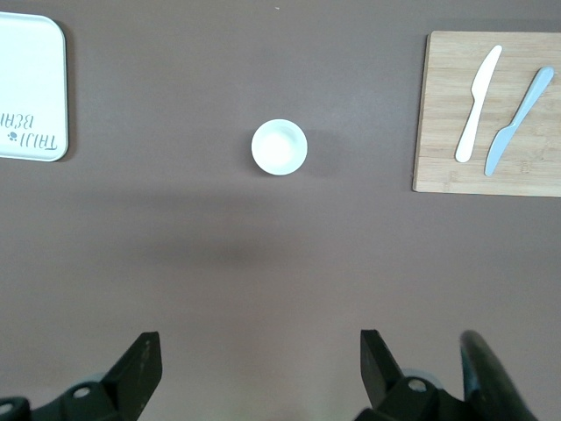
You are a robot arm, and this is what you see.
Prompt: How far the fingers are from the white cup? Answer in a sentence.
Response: The gap from the gripper tips to the white cup is around 35cm.

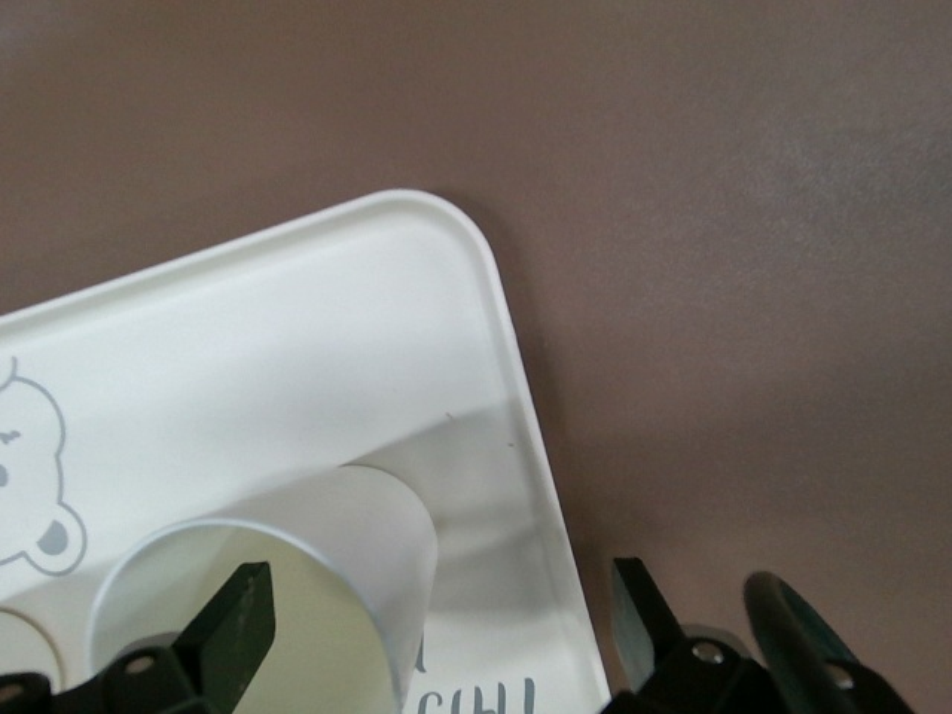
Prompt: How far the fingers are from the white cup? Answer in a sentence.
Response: The gap from the gripper tips to the white cup is around 3cm.

